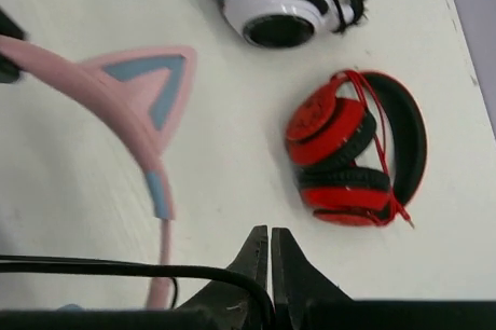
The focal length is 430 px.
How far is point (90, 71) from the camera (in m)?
0.180
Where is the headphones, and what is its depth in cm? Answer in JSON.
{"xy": [330, 129], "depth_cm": 37.8}
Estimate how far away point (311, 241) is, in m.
0.455
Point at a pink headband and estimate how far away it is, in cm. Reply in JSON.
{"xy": [136, 90], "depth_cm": 18.7}
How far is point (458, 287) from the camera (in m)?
0.569
